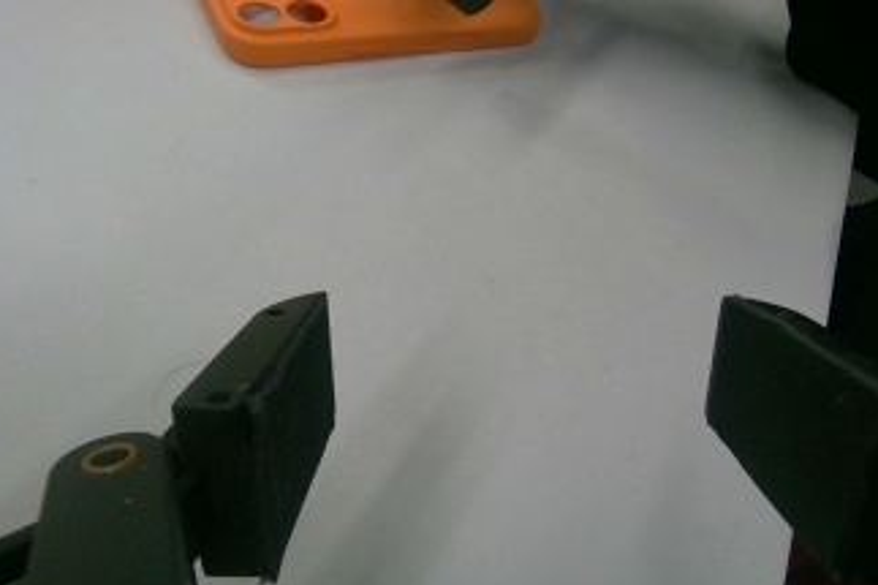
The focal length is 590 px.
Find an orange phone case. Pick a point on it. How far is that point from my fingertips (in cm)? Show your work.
Where the fingertips would meet: at (514, 337), depth ≈ 11.2 cm
Orange phone case: at (275, 34), depth ≈ 23.2 cm
Forward = object depth - fingertip depth = 23.2 - 11.2 = 12.0 cm
Right of the fingertips ≈ -8.3 cm
Down from the fingertips ≈ -11.7 cm
Straight-line distance = √(forward² + right² + down²) = √(12.0² + (-8.3)² + (-11.7)²) = 18.7 cm
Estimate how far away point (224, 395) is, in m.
0.069
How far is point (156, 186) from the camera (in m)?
0.192
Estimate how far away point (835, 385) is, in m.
0.076
